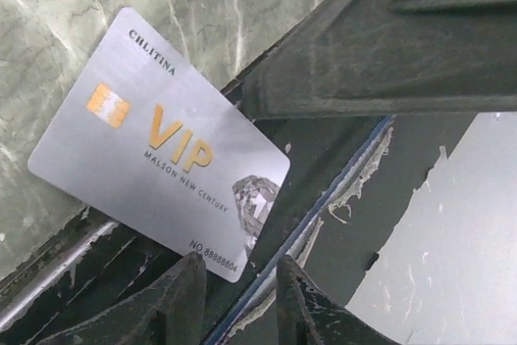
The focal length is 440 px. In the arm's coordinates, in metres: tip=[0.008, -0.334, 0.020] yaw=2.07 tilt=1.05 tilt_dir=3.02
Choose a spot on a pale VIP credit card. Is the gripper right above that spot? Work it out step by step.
Pale VIP credit card: at (150, 149)
Where the gripper would land: (217, 257)
Error right in the image: about -0.026 m
Error up in the image: about 0.037 m
Image right, in the arm's axes = (cos(yaw), sin(yaw)) = (cos(2.07), sin(2.07)) = (-0.479, 0.878)
Image up, in the arm's axes = (-sin(yaw), cos(yaw)) = (-0.878, -0.479)
Move = error right * image right + error up * image up = -0.026 * (-0.479, 0.878) + 0.037 * (-0.878, -0.479) = (-0.020, -0.041) m
Goal = tip + move = (0.008, -0.334) + (-0.020, -0.041) = (-0.012, -0.375) m
Distance to move = sqrt((-0.020)^2 + (-0.041)^2) = 0.046 m
Lined up (within 0.02 m)? 0.046 >= 0.02, so no
